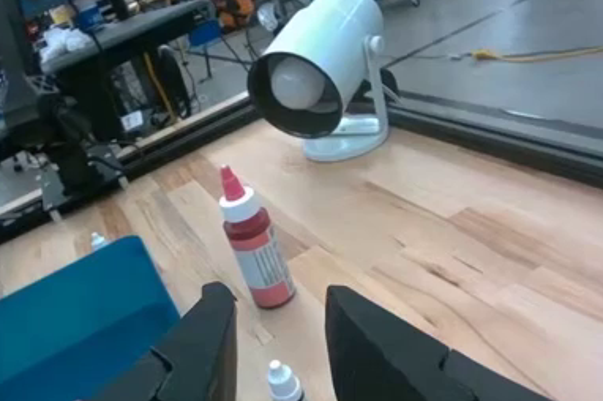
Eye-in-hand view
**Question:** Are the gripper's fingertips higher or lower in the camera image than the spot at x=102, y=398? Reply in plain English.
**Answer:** In the camera image, the gripper's fingertips appear higher than the spot at x=102, y=398.

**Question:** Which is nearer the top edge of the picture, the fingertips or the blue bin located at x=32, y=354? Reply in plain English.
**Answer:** The fingertips are nearer the top of the picture than the blue bin located at x=32, y=354.

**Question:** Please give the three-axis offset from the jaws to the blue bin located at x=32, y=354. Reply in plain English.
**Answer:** The TCP reaches the blue bin located at x=32, y=354 after a tool-frame translation of 0.187 metres to the left, 0.214 metres down and 0.279 metres forward.

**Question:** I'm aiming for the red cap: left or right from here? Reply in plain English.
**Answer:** Relative to my fingers, the red cap is on my left.

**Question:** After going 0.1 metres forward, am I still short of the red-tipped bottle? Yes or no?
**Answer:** Yes.

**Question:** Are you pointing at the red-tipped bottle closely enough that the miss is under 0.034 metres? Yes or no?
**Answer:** No.

